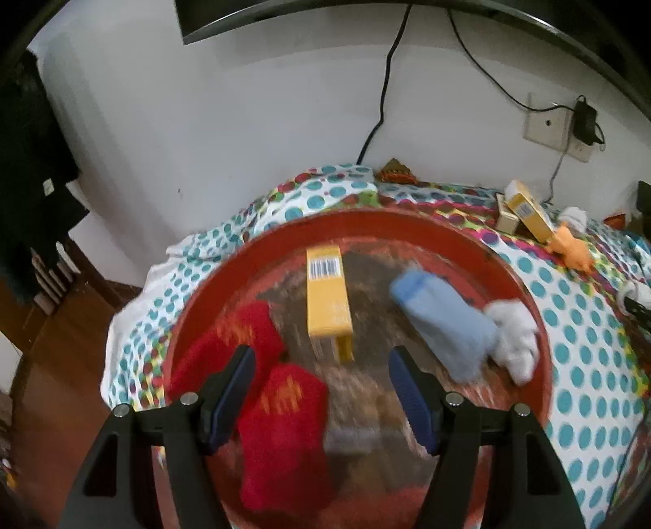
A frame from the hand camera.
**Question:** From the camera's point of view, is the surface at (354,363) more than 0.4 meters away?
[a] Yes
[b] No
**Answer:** [b] No

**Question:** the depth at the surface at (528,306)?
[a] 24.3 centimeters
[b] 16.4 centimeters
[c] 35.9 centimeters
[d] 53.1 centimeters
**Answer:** [b] 16.4 centimeters

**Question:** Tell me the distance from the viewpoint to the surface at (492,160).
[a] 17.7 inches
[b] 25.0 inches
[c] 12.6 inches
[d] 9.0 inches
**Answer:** [c] 12.6 inches

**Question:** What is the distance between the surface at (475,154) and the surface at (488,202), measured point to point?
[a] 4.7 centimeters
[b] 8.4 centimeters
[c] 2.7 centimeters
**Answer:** [b] 8.4 centimeters

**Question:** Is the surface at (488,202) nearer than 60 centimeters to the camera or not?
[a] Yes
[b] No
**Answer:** [a] Yes

